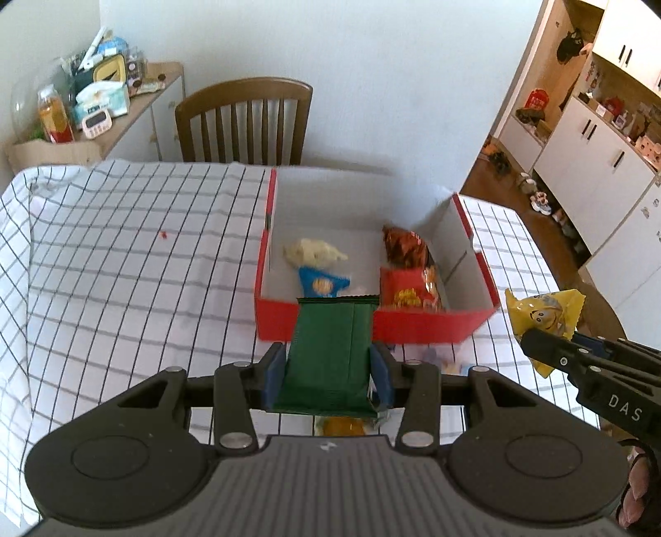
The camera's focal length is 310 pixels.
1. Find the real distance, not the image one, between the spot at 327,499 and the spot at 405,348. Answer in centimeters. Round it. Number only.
37
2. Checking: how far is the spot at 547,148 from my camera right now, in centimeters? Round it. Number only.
193
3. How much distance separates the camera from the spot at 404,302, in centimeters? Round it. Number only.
37
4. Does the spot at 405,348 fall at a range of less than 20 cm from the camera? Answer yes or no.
No
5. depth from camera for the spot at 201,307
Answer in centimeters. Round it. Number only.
39
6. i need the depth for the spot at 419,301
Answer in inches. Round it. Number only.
15
